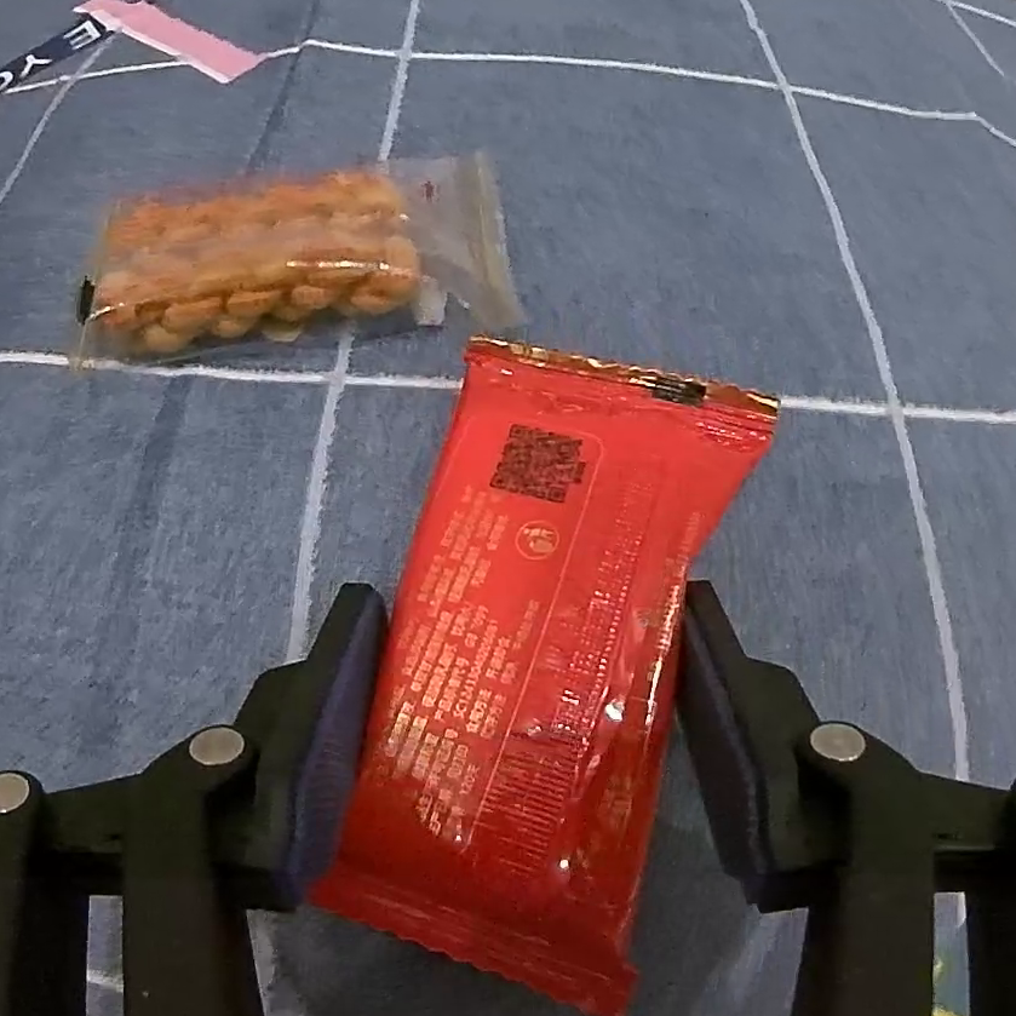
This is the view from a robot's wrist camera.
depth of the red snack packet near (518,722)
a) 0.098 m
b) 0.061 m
a)

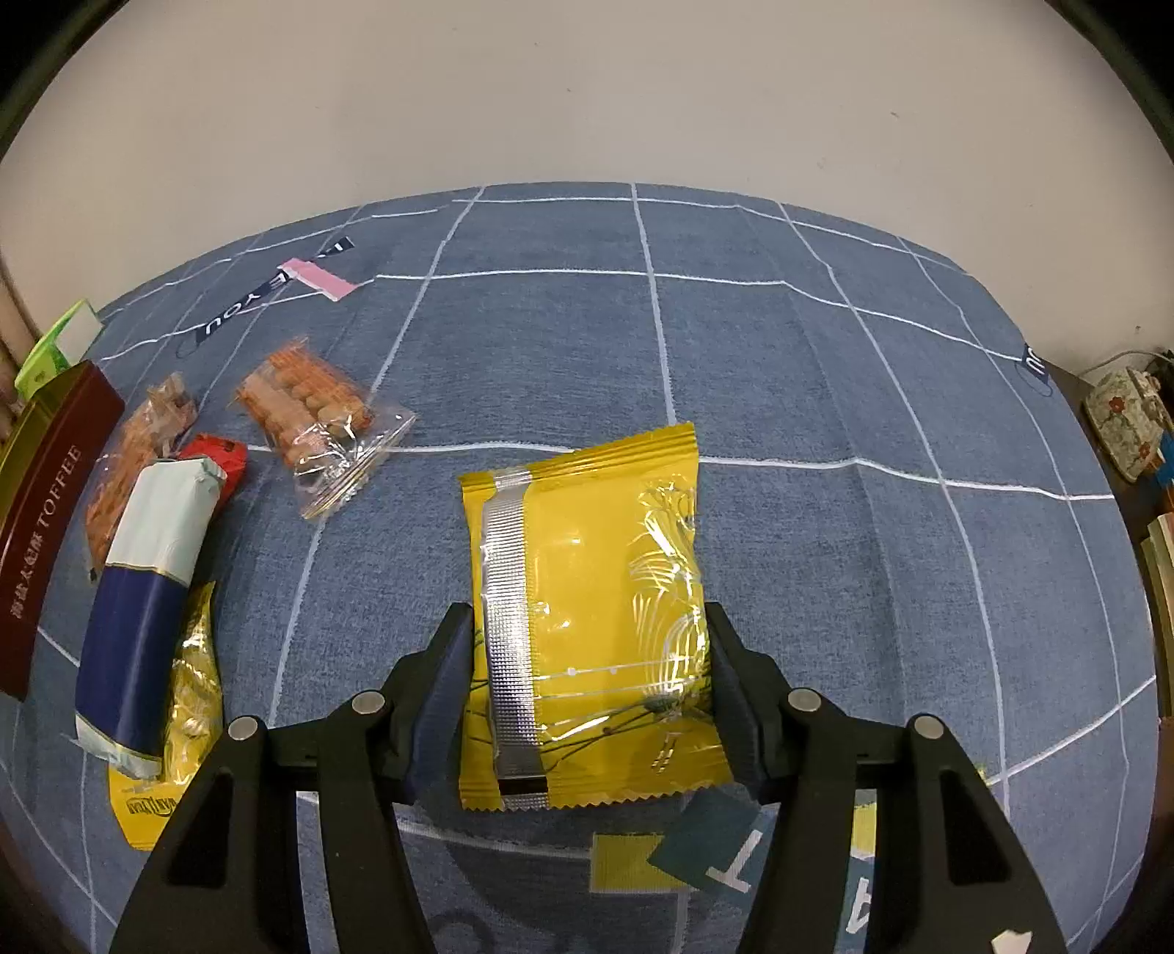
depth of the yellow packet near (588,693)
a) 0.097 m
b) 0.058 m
a)

